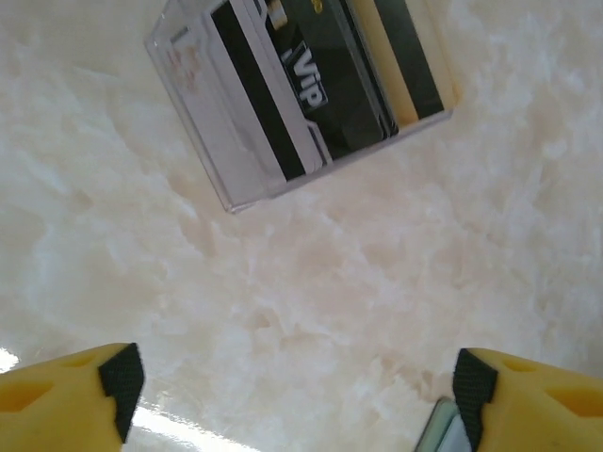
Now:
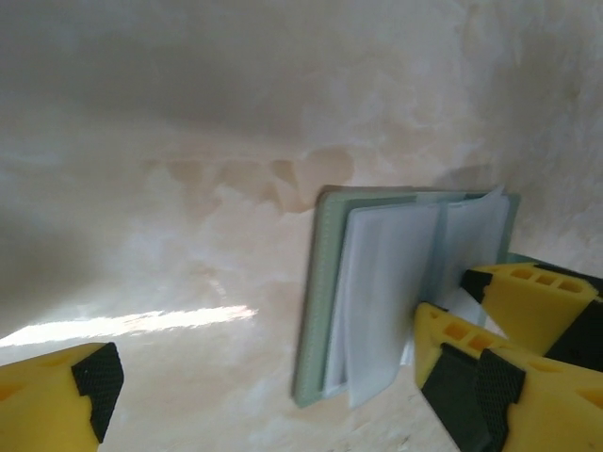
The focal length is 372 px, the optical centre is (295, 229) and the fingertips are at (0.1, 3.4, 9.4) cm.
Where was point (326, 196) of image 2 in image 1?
[442, 402]
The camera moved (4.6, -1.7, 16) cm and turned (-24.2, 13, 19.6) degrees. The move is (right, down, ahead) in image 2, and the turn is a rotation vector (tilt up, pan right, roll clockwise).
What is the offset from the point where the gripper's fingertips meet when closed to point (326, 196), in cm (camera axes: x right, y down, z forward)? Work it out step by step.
In image 1: (442, 402)
Lens distortion: small, but there's too little parallax to triangulate reliably
Depth: about 15.1 cm
Right of the camera = (x - centre x) * depth / focal length = (326 - 295) * 15.1 / 372 = 1.3 cm
Down from the camera = (y - centre y) * depth / focal length = (196 - 229) * 15.1 / 372 = -1.3 cm
Offset = (right, down, depth) - fingertips = (1.3, -1.3, 15.1) - (0.1, 3.4, 9.4) = (1.2, -4.7, 5.7) cm
If I closed now, would that point be between the fingertips? no
